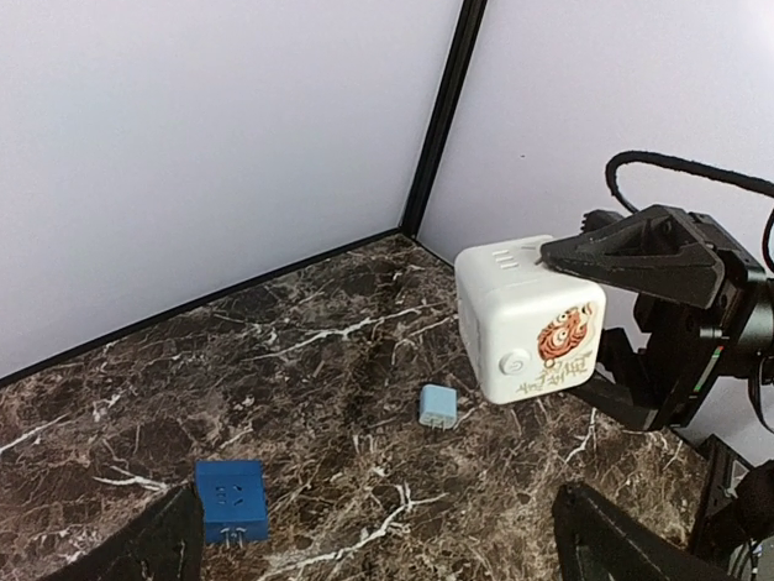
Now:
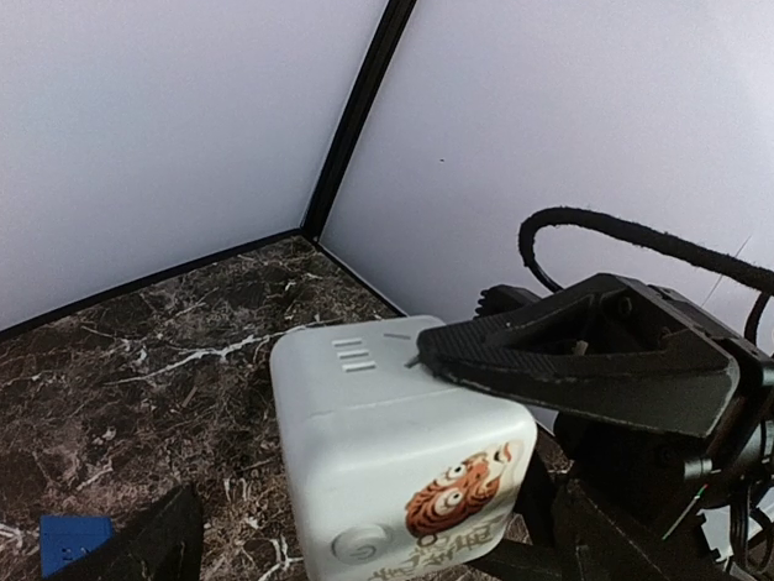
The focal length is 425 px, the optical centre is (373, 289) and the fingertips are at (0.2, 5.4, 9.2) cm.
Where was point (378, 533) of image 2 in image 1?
[523, 353]
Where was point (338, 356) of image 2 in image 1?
[497, 261]
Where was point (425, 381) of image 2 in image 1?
[545, 271]
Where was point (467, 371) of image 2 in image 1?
[566, 264]
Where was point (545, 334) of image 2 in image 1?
[614, 245]
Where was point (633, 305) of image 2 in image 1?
[672, 227]
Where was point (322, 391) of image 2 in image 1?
[492, 278]
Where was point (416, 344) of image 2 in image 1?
[539, 251]
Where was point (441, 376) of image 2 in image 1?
[553, 268]
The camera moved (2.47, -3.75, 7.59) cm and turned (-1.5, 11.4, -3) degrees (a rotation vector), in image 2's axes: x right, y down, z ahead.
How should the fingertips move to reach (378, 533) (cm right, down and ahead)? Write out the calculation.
Same point in image 1: (523, 353)
Lens distortion: too large to triangulate
Depth ≈ 8.4 cm
Right of the camera ≈ 0.1 cm
Down from the camera ≈ 5.4 cm
From the fingertips = (right, down, depth) − fingertips = (0.1, 5.4, 8.4) − (0.2, 5.4, 9.2) = (-0.1, 0.0, -0.8) cm
If I closed now, would that point be between the fingertips? yes
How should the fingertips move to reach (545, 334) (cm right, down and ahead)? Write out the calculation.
Same point in image 1: (614, 245)
Lens distortion: too large to triangulate
Depth ≈ 12.0 cm
Right of the camera ≈ 5.1 cm
Down from the camera ≈ 1.3 cm
From the fingertips = (right, down, depth) − fingertips = (5.1, 1.3, 12.0) − (0.2, 5.4, 9.2) = (4.9, -4.1, 2.8) cm
If I closed now, would that point be between the fingertips? no
